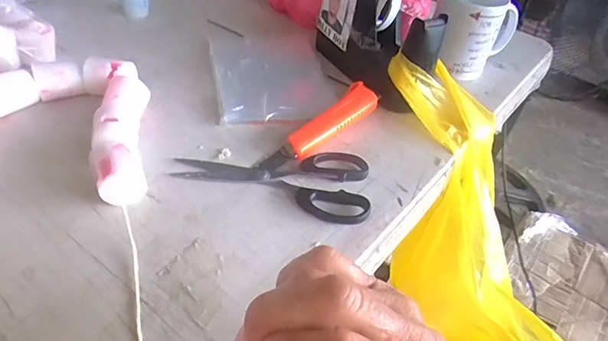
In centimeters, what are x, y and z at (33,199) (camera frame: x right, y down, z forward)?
(-21.7, 2.4, 35.7)

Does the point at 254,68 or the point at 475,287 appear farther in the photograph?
the point at 254,68

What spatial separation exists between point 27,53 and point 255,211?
32.1 centimetres

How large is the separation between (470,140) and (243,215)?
0.867 feet

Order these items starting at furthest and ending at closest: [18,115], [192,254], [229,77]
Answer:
[229,77]
[18,115]
[192,254]

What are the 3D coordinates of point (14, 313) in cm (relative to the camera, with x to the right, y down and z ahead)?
(-18.7, 9.3, 28.8)

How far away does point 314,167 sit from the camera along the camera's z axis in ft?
1.320

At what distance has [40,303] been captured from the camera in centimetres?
29.4

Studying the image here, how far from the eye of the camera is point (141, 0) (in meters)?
0.617

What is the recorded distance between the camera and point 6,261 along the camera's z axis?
0.314 m

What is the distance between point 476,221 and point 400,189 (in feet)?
0.352

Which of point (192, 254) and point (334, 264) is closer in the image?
point (334, 264)

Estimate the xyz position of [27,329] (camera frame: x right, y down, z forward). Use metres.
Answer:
(-0.174, 0.101, 0.281)

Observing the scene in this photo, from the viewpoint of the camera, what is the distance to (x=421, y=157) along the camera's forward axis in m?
0.447

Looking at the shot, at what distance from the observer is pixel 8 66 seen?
471 mm

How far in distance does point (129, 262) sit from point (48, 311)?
5.6cm

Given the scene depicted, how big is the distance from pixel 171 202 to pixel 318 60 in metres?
0.294

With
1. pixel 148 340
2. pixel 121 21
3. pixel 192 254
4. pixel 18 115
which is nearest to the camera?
pixel 148 340

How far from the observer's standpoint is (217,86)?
0.501 m

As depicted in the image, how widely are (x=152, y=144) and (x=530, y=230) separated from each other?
3.020 ft

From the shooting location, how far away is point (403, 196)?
1.328 feet

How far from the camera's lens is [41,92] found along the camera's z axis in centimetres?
43.5

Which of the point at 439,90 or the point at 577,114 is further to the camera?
the point at 577,114
